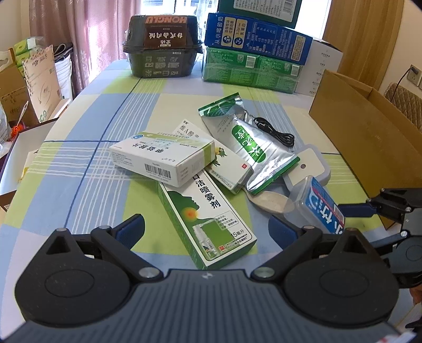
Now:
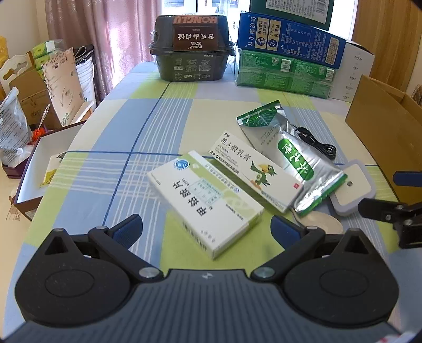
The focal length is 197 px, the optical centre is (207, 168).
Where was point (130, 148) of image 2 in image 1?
[100, 137]
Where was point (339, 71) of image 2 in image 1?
[305, 67]
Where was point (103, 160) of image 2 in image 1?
[75, 148]
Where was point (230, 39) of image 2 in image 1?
[198, 38]
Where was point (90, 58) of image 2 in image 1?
[68, 56]
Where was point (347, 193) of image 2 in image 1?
[300, 174]
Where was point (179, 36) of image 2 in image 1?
[150, 34]
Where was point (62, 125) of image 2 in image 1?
[40, 122]
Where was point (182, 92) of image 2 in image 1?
[151, 87]
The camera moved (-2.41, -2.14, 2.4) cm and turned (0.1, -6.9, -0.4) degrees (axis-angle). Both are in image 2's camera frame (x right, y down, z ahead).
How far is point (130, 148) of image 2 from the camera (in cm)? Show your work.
Match in image 1: (100, 137)
Lens distortion: too large to triangulate
Estimated depth ≈ 28.5 cm
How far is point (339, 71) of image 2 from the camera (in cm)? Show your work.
Match in image 1: (305, 67)
Lens distortion: too large to triangulate
Estimated depth ≈ 39.6 cm
